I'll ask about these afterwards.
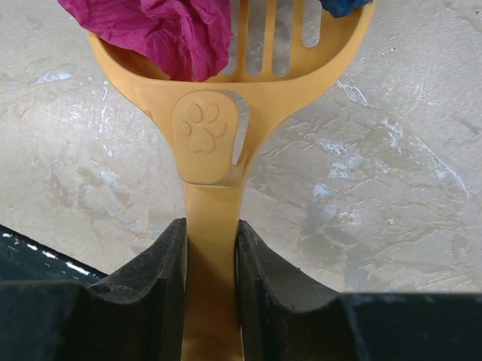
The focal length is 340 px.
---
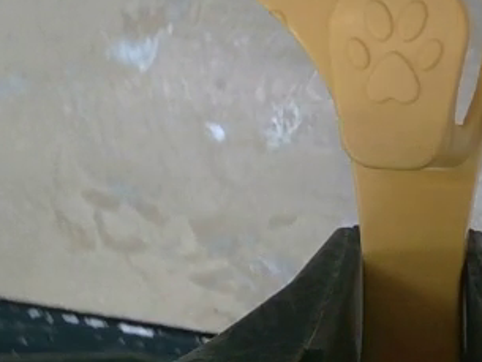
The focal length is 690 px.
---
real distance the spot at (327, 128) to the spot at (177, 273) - 112 millimetres
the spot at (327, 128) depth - 288 millimetres
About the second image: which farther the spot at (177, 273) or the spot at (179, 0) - The spot at (177, 273)
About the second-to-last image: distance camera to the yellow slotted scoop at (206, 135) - 100 millimetres
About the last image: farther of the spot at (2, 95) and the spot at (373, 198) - The spot at (2, 95)
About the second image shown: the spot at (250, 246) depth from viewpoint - 328 millimetres
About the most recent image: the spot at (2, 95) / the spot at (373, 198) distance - 274 millimetres
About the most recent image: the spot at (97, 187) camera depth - 349 millimetres
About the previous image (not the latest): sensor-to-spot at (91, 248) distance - 231 millimetres
